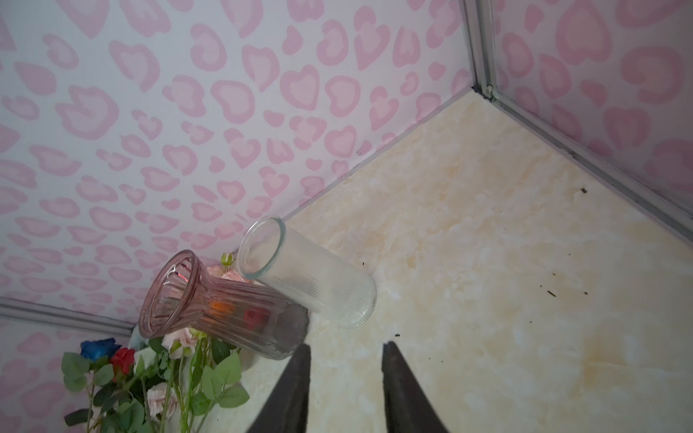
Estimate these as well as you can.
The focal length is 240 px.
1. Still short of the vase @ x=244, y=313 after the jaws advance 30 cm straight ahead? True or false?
false
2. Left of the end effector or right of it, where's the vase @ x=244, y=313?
That's left.
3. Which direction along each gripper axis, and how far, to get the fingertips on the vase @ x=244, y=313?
It's 13.3 cm left, 17.0 cm down and 18.0 cm forward in the gripper's frame.
